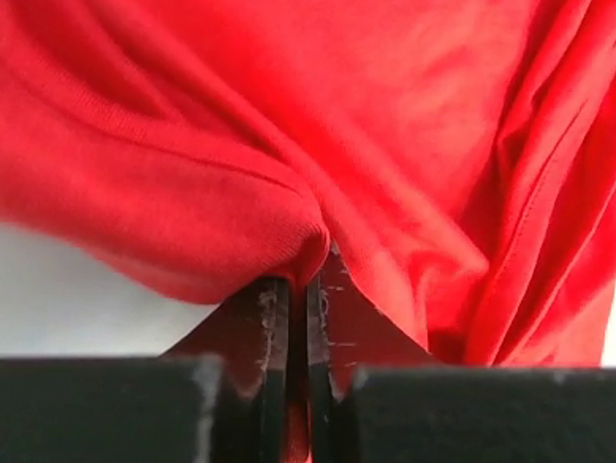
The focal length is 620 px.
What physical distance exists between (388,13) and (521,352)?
130 mm

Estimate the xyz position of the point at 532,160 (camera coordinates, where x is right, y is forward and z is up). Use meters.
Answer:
(0.068, 0.186, 0.022)

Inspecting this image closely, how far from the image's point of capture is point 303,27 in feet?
0.442

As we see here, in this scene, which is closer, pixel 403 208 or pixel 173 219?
pixel 173 219

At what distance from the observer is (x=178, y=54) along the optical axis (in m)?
0.118

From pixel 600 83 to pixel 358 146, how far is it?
0.095m

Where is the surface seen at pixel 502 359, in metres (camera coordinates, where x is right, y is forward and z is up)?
(0.064, 0.209, -0.042)

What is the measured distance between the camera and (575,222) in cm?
20.8

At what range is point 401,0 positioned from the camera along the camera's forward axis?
0.149 meters

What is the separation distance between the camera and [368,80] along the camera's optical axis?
14.9cm

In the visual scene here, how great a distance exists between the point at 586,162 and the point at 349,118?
0.103 m

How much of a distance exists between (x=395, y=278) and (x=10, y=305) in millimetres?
93

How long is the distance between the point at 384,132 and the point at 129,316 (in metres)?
0.076

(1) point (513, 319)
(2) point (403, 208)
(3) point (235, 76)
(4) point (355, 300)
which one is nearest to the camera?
(4) point (355, 300)

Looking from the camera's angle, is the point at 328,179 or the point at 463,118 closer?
the point at 328,179

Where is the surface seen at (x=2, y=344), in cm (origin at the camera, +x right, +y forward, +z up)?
(-6.0, 12.4, -2.2)

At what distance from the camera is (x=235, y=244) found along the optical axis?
0.121m

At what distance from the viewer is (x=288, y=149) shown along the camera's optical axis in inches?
5.28

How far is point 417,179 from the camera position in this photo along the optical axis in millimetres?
169

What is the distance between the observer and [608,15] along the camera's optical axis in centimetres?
18.3

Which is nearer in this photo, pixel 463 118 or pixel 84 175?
pixel 84 175

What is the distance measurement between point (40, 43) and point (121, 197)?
0.102 ft

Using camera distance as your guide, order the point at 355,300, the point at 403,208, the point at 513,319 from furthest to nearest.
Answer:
the point at 513,319 > the point at 403,208 > the point at 355,300
